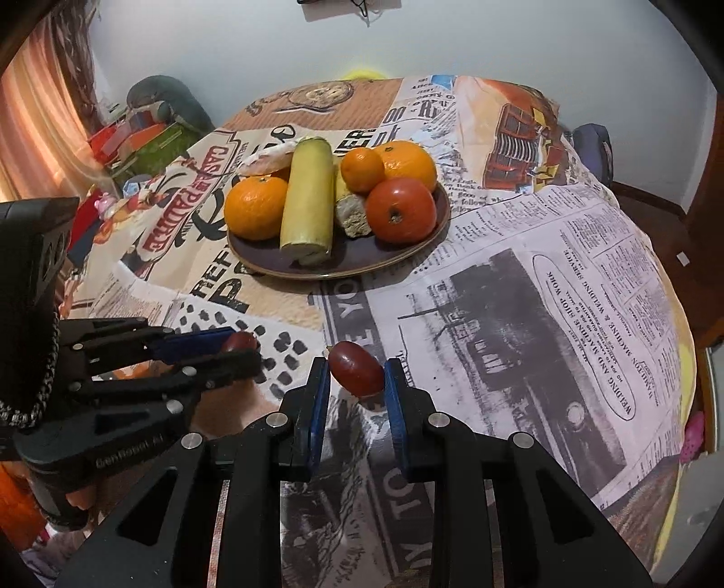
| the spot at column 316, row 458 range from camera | 7 cm. |
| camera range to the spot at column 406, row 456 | 7 cm. |
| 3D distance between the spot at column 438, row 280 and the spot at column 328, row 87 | 52 cm. |
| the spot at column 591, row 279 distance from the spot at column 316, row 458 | 21 cm. |
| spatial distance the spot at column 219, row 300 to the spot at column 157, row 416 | 13 cm. |
